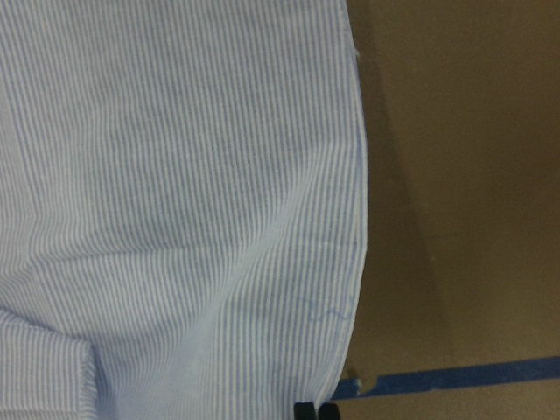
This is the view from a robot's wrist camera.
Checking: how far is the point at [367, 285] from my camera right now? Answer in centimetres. About 18.0 centimetres.
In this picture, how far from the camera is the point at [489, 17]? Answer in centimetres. 15.7 centimetres from the camera.
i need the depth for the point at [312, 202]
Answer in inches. 6.6 inches, roughly.
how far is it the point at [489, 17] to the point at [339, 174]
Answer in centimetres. 8.4 centimetres
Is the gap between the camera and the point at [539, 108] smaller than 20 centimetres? Yes
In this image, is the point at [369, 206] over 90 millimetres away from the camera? Yes
